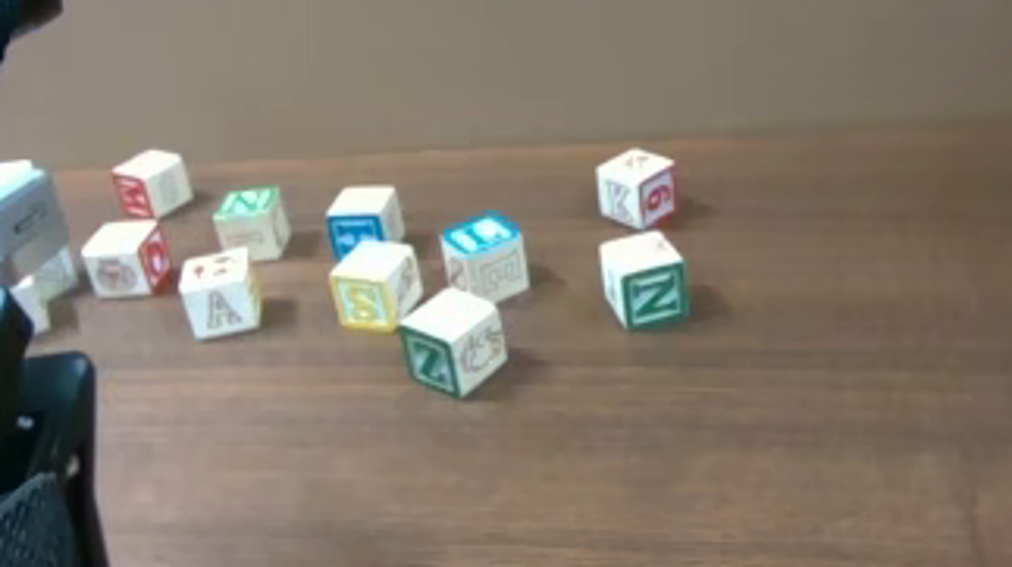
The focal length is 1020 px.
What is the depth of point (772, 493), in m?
0.35
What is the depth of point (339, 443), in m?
0.40
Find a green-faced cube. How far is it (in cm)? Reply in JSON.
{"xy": [484, 245], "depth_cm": 47.4}
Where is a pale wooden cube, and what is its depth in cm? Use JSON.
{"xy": [377, 286], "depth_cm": 46.3}
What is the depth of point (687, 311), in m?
0.46
